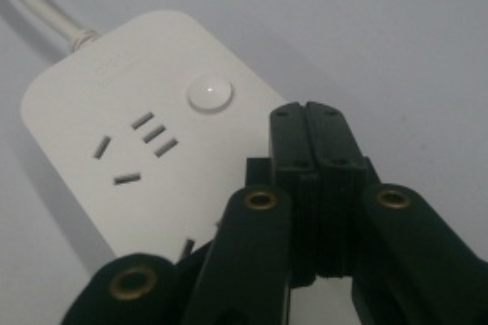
### Set the gripper width for the round white button: how wide is it? No need to be exact.
15 mm.

### Could you estimate how far the white power strip is from the camera? No need to be exact.
125 mm.

